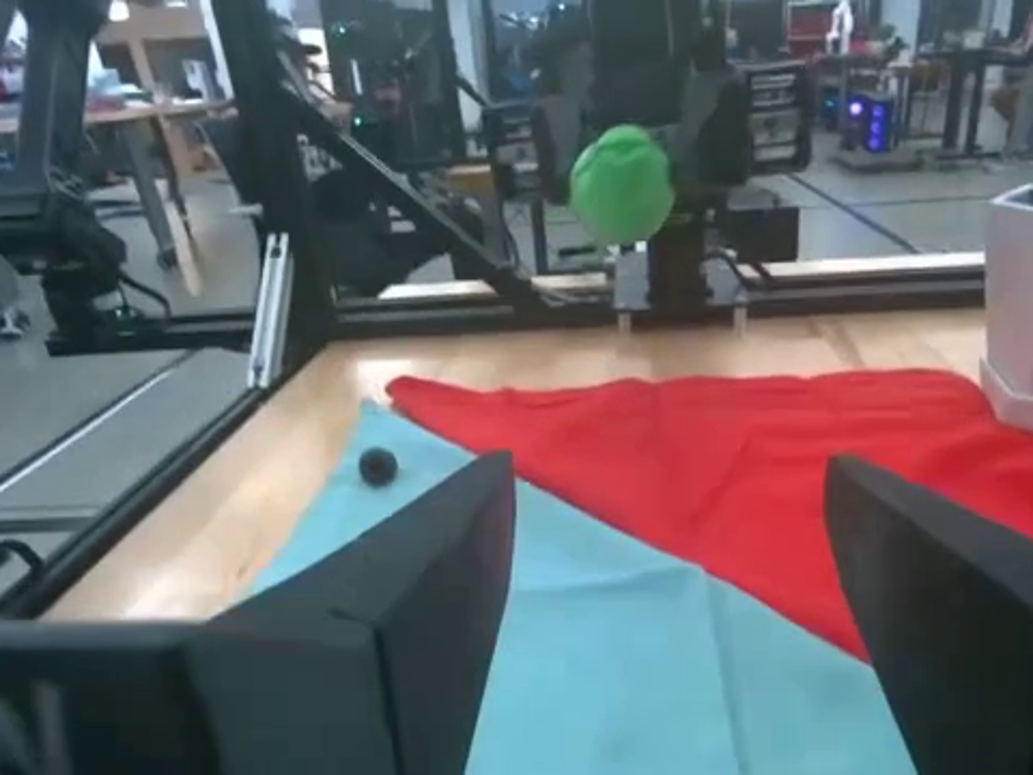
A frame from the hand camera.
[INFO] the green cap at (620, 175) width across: 4.9 cm.
